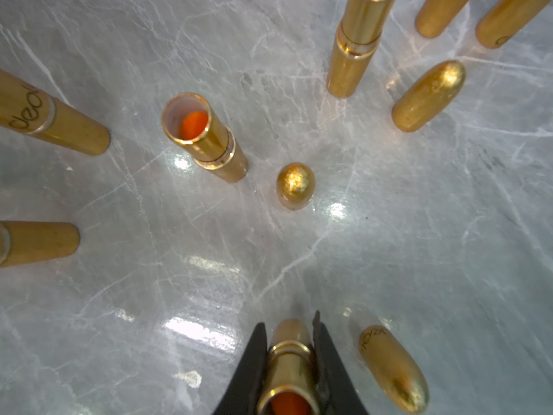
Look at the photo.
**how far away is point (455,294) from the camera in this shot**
0.121 meters.

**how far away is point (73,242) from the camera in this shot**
0.133 meters.

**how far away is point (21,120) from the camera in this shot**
0.099 meters.

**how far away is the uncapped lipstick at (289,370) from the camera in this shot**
0.071 meters.

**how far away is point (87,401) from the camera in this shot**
0.130 meters.

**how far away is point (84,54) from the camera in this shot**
0.146 meters.

